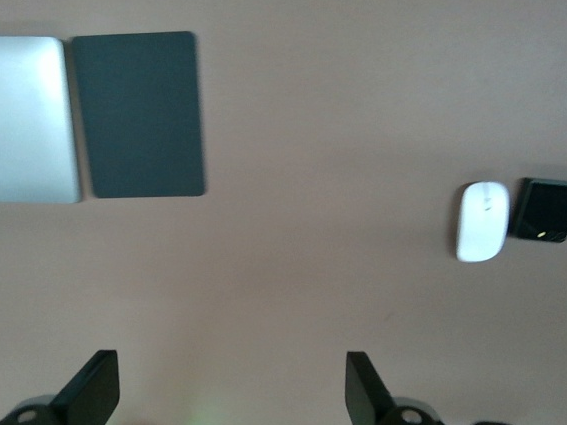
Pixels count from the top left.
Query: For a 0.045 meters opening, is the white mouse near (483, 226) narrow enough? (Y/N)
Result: N.
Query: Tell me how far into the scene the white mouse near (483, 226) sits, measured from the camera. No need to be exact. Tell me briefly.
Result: About 0.51 meters.
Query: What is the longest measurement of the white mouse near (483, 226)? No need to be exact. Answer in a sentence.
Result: I make the white mouse near (483, 226) about 0.11 meters.
